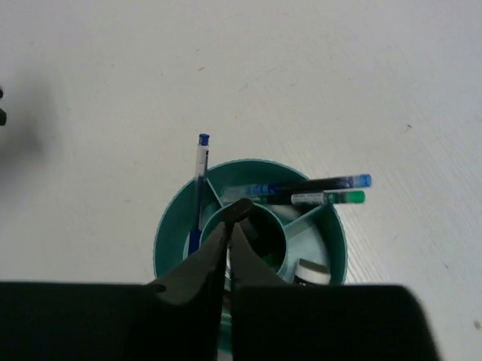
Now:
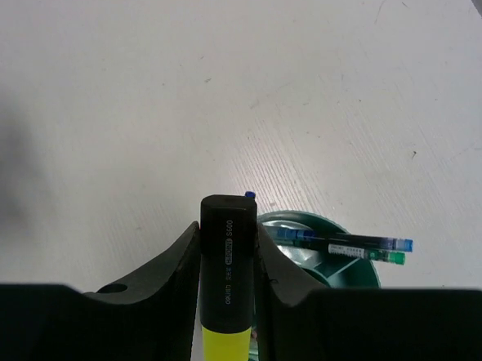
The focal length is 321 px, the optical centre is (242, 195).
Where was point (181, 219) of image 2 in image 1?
[167, 192]
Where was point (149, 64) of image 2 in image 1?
[152, 59]
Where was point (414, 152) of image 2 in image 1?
[409, 126]
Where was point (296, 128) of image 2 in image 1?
[283, 107]
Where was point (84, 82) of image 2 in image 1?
[96, 77]
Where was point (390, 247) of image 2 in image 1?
[347, 186]
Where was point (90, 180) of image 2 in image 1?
[90, 157]
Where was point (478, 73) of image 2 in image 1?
[479, 47]
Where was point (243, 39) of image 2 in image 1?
[236, 33]
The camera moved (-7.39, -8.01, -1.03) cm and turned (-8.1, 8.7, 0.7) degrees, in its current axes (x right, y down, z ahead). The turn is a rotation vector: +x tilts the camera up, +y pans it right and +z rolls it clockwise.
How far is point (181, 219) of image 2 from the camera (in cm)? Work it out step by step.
Match in image 1: (167, 192)
Lens distortion: small
Without the rotation = (167, 192) rotated by (8.1, -8.7, -0.7) degrees = (112, 146)
Shift in y = 146 - 219 = -73 px
Pixels from centre = 146 - 195 = -49 px
Depth = (focal length * move down - pixels from centre * move ahead) / shift = (321 * (-8.01) - (-49) * (-1.03)) / (-73) = (-2571.21 - 50.47) / (-73) = -2621.68 / (-73) = 35.9 cm
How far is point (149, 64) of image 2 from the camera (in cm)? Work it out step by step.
Match in image 1: (152, 59)
Lens distortion: small
Without the rotation = (152, 59) rotated by (8.1, -8.7, -0.7) degrees = (85, -7)
Shift in y = -7 - 64 = -71 px
Pixels from centre = -7 - 195 = -202 px
Depth = (focal length * move down - pixels from centre * move ahead) / shift = (321 * (-8.01) - (-202) * (-1.03)) / (-71) = (-2571.21 - 208.06) / (-71) = -2779.27 / (-71) = 39.1 cm
